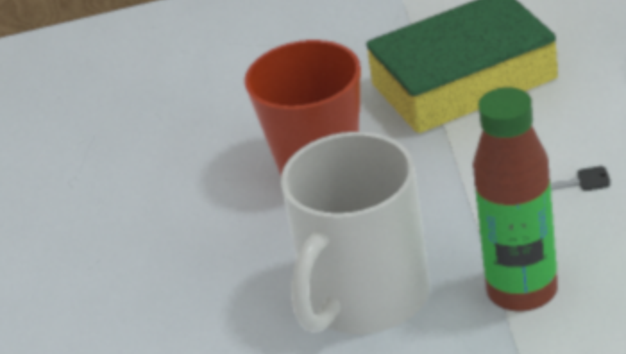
direct distance the key seen at 587,179–the bottle seen at 514,204: 14.7 centimetres
3D distance between the sponge seen at 462,59 and point 548,54: 6.2 centimetres
depth of the sponge seen at 462,59: 117.8 centimetres
camera-nearest of point 154,27 and the bottle seen at 514,204: the bottle seen at 514,204
camera range to the key seen at 587,179: 111.5 centimetres
